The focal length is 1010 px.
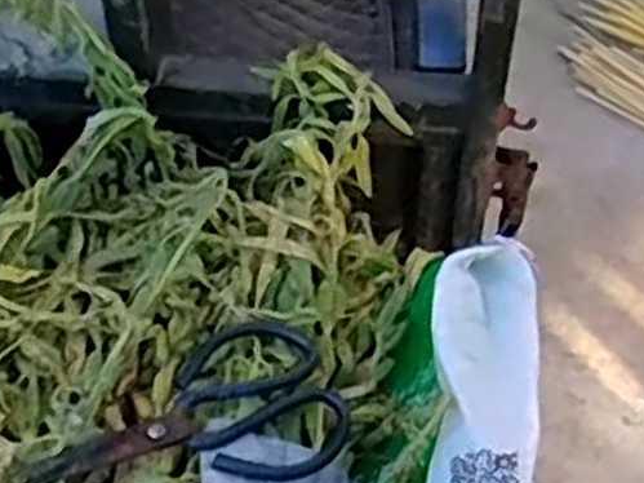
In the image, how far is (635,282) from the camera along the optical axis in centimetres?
165.1

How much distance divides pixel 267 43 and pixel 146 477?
2.067ft

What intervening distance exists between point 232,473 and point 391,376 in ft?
0.536

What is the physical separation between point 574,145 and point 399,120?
40.64 inches

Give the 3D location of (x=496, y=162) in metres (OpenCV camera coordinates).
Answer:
(0.156, -0.071, 0.897)

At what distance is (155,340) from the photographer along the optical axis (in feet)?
2.288

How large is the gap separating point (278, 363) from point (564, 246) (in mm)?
1125

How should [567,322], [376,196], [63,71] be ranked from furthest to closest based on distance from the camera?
[567,322], [376,196], [63,71]

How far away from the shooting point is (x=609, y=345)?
1569mm

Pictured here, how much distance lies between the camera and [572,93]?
1901 millimetres

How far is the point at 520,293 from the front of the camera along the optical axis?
27.74 inches

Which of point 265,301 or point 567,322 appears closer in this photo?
point 265,301

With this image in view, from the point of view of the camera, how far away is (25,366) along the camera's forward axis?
692mm

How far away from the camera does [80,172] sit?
29.68 inches

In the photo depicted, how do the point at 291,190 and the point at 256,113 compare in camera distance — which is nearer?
the point at 291,190

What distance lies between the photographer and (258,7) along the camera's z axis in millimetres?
1182

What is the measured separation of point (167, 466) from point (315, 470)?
0.296ft

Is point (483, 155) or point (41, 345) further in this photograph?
point (483, 155)

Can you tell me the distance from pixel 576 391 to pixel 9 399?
1057 millimetres

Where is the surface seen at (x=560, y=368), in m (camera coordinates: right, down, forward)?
(0.371, 0.198, 1.547)

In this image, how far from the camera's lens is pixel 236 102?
876 mm

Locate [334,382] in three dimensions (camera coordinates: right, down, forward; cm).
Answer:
(0.9, 9.9, 70.7)

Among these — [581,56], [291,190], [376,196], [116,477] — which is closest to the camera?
[116,477]
